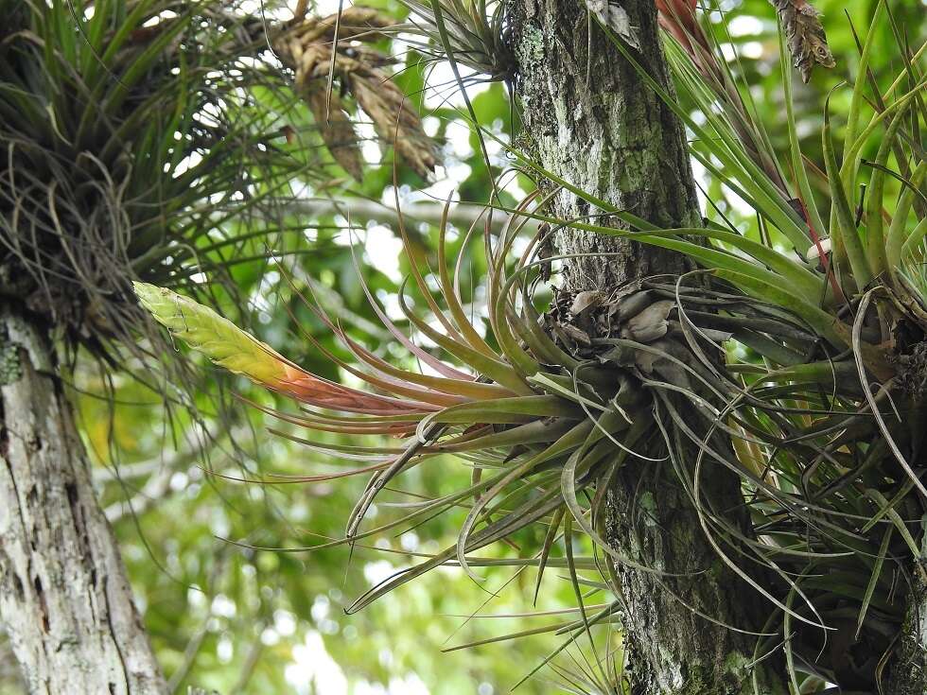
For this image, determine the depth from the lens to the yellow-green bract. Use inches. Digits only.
38.2
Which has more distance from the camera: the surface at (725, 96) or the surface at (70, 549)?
surface at (70, 549)
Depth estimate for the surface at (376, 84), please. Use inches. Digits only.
56.2
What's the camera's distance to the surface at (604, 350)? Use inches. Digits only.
39.5
